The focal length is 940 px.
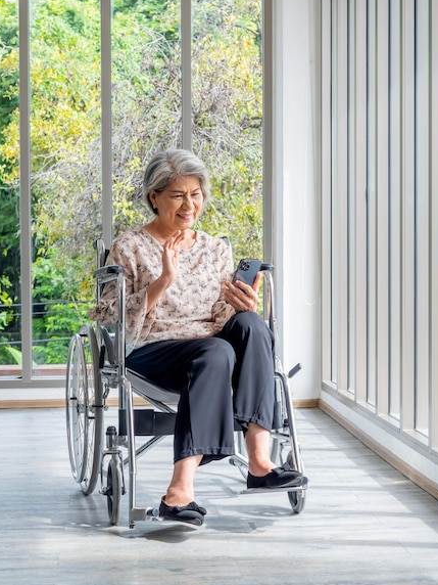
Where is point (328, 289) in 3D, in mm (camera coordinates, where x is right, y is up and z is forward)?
(544, 13, 4696)

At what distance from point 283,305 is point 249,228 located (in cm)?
47

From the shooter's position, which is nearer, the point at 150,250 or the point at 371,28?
the point at 150,250

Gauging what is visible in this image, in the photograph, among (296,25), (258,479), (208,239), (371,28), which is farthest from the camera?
(296,25)

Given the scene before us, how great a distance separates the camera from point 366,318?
4.04 meters

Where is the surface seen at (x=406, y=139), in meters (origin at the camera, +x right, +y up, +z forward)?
(0.66, 0.54, 3.33)

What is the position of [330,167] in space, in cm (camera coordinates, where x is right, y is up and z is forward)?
(55, 62, 464)

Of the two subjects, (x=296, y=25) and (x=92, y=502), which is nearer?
(x=92, y=502)

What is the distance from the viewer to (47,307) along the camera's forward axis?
495 centimetres

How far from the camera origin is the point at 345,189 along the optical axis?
4.31 meters

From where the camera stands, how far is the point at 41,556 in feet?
8.01

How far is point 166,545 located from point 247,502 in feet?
1.73

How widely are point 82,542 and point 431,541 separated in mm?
944

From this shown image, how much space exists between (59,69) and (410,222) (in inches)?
92.9

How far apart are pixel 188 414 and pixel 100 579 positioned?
1.80 feet

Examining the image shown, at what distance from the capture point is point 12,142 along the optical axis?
16.1 feet

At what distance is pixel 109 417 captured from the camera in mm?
4528

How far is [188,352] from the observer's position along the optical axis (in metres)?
2.81

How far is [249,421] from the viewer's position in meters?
2.72

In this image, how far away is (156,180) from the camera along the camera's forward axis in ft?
10.0

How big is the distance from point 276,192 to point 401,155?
1596 mm

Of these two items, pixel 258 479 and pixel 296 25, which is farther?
pixel 296 25

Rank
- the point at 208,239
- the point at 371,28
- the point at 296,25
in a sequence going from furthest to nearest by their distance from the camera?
the point at 296,25, the point at 371,28, the point at 208,239
